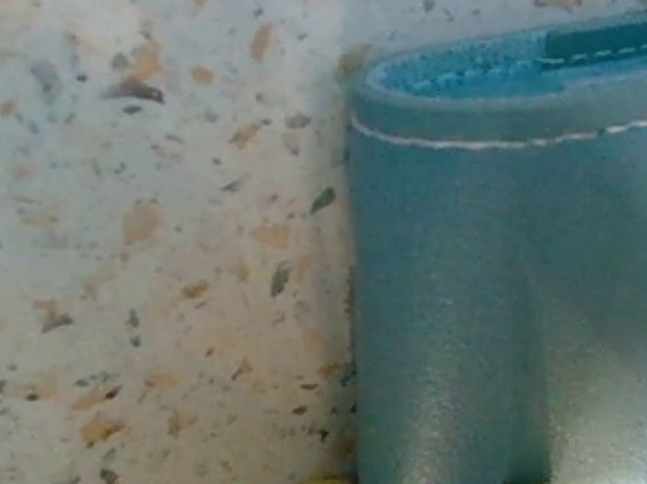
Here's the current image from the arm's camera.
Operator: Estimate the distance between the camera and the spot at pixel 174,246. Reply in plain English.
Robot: The camera is 7.1 cm from the spot at pixel 174,246.
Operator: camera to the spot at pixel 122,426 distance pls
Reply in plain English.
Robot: Looks like 7.6 cm.
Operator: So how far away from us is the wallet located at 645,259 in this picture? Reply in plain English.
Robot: About 7.5 cm.
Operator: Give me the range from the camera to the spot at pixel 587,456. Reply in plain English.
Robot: Somewhere near 8.6 cm.
